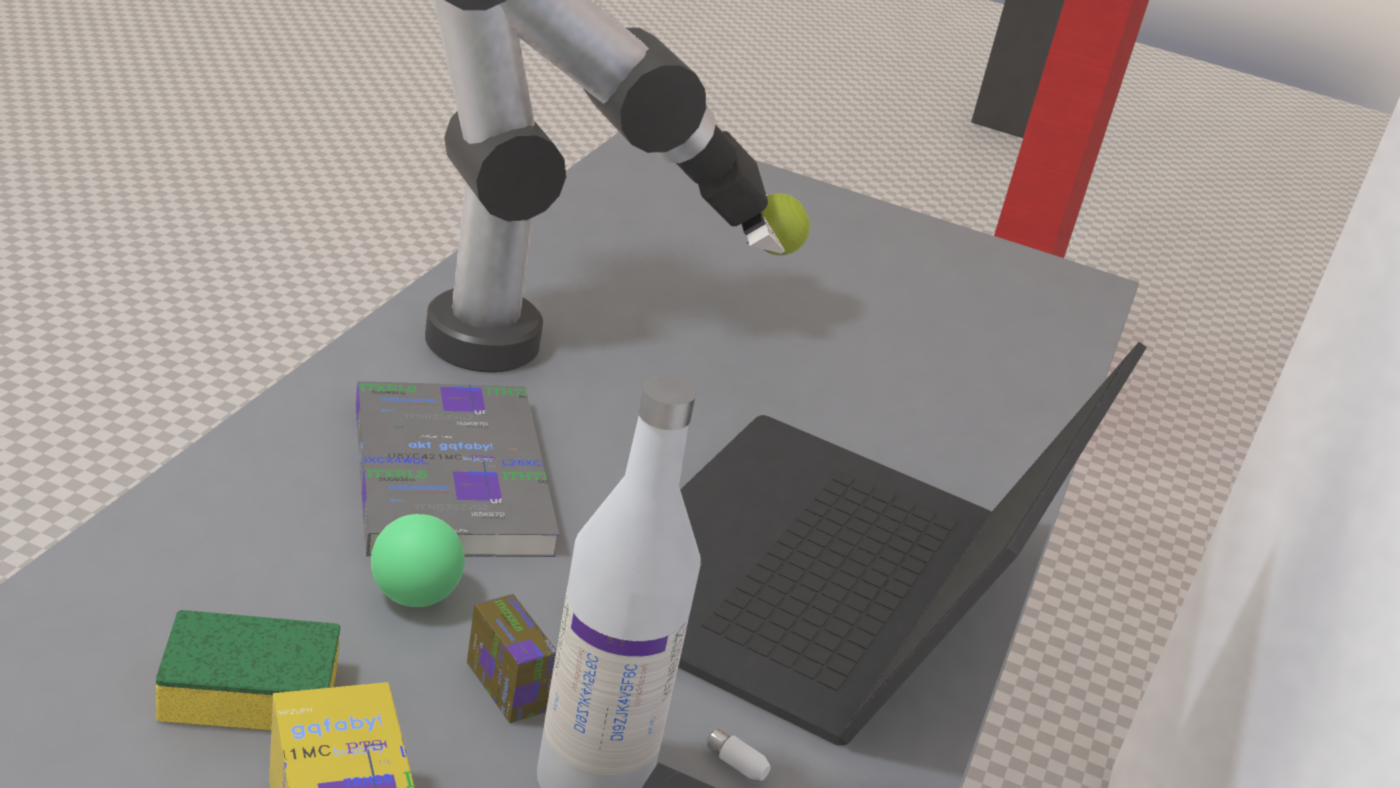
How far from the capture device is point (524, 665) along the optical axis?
104.1cm

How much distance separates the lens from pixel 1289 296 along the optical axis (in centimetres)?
366.1

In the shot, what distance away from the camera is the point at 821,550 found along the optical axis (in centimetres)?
127.2

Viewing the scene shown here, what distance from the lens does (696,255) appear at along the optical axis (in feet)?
5.623

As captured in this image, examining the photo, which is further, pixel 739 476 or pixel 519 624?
pixel 739 476

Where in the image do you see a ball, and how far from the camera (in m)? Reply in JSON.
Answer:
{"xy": [417, 560], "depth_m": 1.108}

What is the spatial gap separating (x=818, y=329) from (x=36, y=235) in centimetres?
186.4

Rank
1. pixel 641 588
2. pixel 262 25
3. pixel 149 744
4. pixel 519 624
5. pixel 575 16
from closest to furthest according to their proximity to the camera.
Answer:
pixel 641 588, pixel 149 744, pixel 519 624, pixel 575 16, pixel 262 25

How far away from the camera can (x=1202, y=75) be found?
5.020 meters

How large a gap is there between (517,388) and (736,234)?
0.476 m

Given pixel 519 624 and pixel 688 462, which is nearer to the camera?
pixel 519 624

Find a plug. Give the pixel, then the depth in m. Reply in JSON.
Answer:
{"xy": [739, 755], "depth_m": 1.056}

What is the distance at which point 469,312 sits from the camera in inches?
56.23

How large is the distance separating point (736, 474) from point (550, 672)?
33.6 cm

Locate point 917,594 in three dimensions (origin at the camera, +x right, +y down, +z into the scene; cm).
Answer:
(17.1, 15.8, 124.7)

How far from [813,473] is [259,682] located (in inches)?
21.12

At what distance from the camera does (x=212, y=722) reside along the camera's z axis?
1.013 metres

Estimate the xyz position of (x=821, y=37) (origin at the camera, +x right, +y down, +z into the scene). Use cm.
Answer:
(35.9, -105.3, 467.2)

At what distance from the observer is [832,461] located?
138.9 cm
